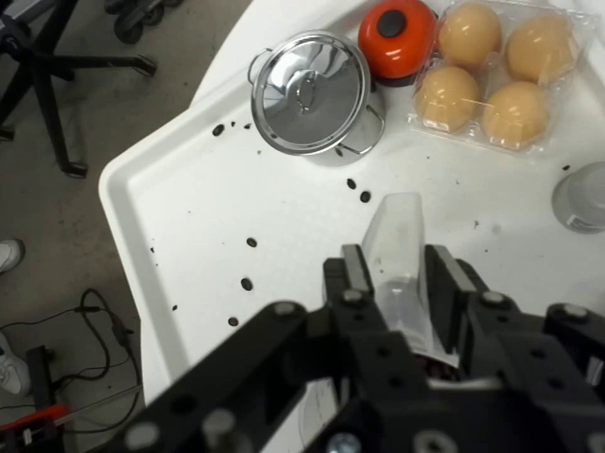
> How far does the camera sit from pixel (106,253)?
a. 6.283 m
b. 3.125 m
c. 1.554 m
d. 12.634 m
c
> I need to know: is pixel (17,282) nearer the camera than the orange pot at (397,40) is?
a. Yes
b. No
b
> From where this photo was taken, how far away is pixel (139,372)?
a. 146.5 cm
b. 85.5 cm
a
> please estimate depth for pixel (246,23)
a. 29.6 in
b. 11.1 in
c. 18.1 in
c
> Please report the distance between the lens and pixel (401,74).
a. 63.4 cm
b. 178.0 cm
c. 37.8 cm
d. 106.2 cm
c
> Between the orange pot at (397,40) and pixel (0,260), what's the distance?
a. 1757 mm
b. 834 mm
a
